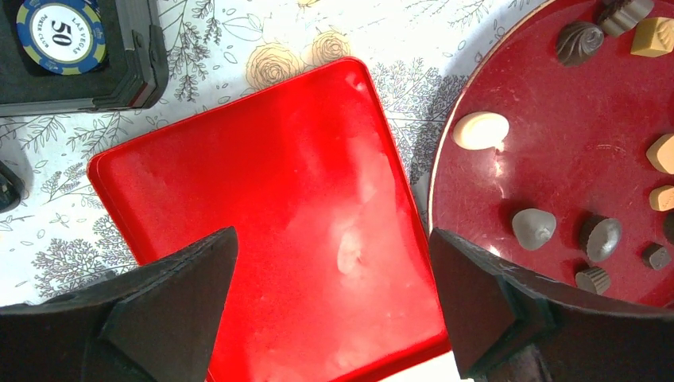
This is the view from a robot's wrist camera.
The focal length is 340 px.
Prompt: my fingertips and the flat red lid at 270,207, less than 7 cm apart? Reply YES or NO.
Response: NO

